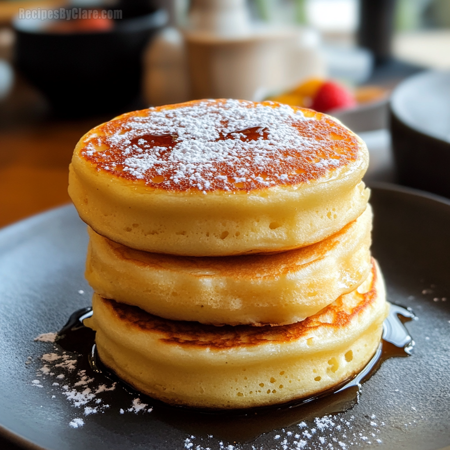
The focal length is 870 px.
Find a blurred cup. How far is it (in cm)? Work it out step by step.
Location: (237, 65)
Opposite edges: (189, 69), (285, 61)
Apparent size = sqrt((285 - 189)**2 + (69 - 61)**2) = 96 px
Physical size ~ 8.0 cm
Distance from the camera = focal length * physical size / apparent size = 870 * 8.0 / 96 = 72.5 cm
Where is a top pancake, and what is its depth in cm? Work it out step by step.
Location: (218, 177)
Opposite edges: (69, 180), (364, 171)
Apparent size = sqrt((364 - 69)**2 + (180 - 171)**2) = 295 px
Physical size ~ 10.1 cm
Distance from the camera = focal length * physical size / apparent size = 870 * 10.1 / 295 = 29.8 cm
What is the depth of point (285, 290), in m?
0.296
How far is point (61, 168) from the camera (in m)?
0.637
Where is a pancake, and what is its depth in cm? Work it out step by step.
Location: (242, 352)
Opposite edges: (102, 361), (379, 341)
Apparent size = sqrt((379 - 102)**2 + (361 - 341)**2) = 278 px
Physical size ~ 9.7 cm
Distance from the camera = focal length * physical size / apparent size = 870 * 9.7 / 278 = 30.4 cm
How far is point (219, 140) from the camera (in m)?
0.314
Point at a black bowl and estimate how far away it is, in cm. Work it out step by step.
Location: (85, 63)
Opposite edges: (18, 68), (141, 59)
Apparent size = sqrt((141 - 18)**2 + (68 - 59)**2) = 123 px
Physical size ~ 10.4 cm
Distance from the camera = focal length * physical size / apparent size = 870 * 10.4 / 123 = 73.6 cm
